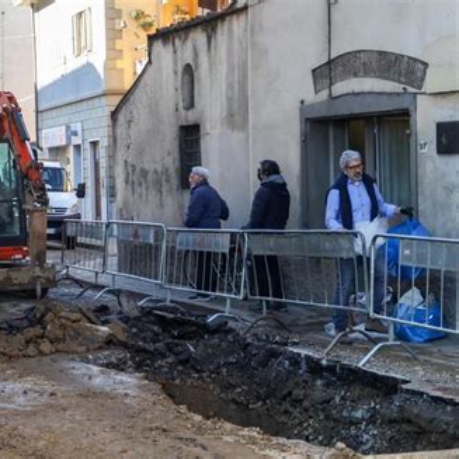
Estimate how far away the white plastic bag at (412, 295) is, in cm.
963.3
